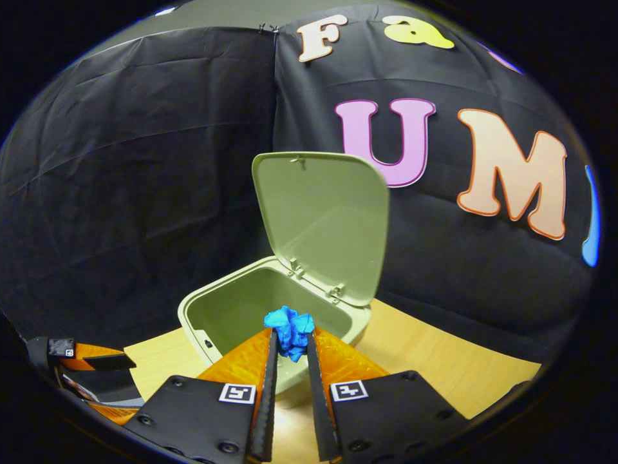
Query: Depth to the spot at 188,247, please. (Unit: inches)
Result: around 29.9 in
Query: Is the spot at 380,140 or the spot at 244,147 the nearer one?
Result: the spot at 380,140
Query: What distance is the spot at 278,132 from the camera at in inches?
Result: around 32.2 in
